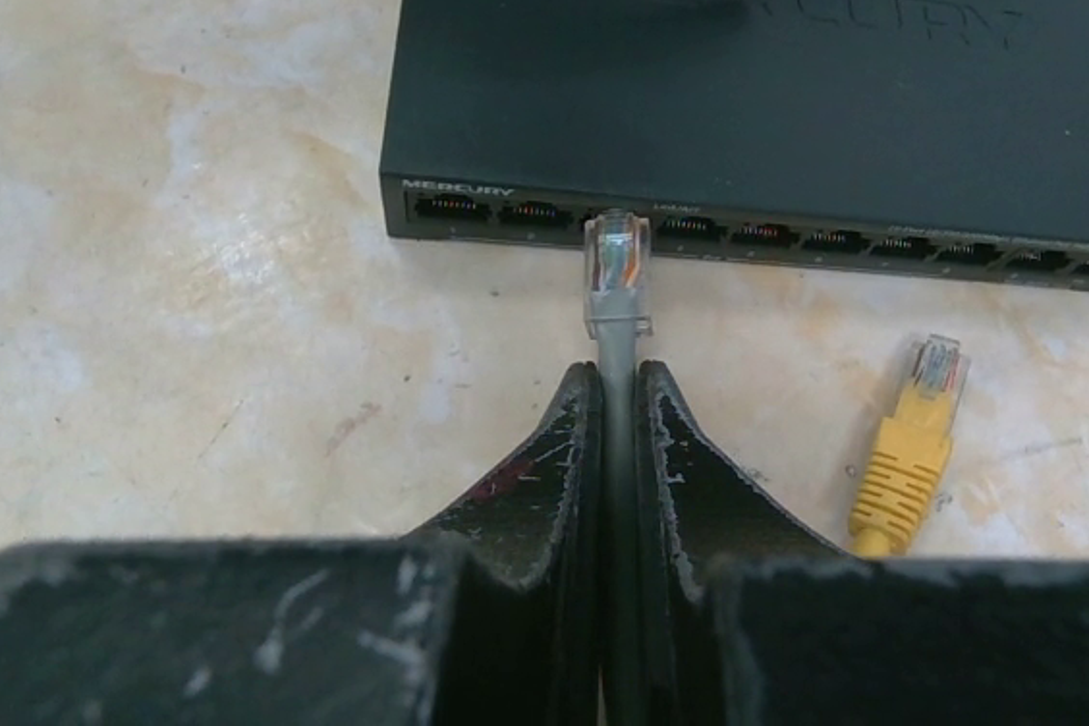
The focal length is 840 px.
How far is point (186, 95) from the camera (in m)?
0.16
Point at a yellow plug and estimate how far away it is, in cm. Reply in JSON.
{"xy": [912, 435], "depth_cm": 15.1}
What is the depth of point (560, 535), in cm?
7.7
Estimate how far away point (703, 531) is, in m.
0.08
